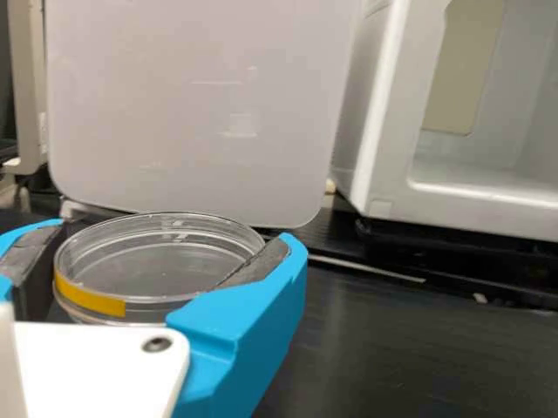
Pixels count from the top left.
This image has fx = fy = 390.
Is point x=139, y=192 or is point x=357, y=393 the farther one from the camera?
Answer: point x=139, y=192
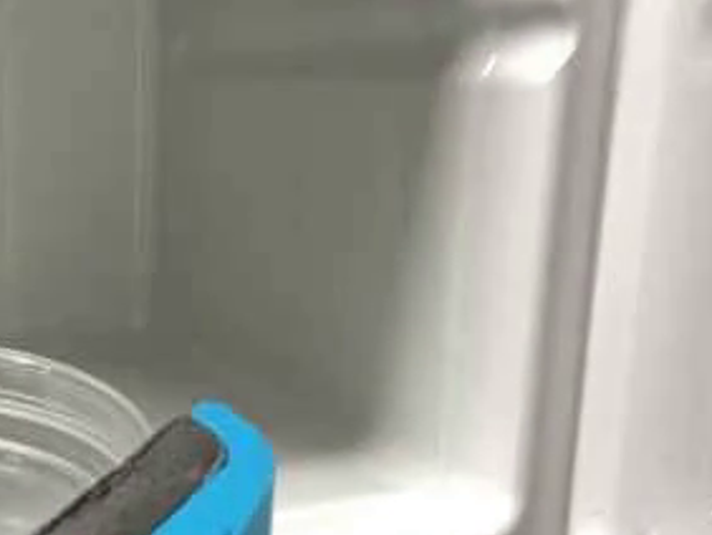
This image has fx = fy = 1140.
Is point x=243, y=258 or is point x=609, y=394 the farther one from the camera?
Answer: point x=243, y=258
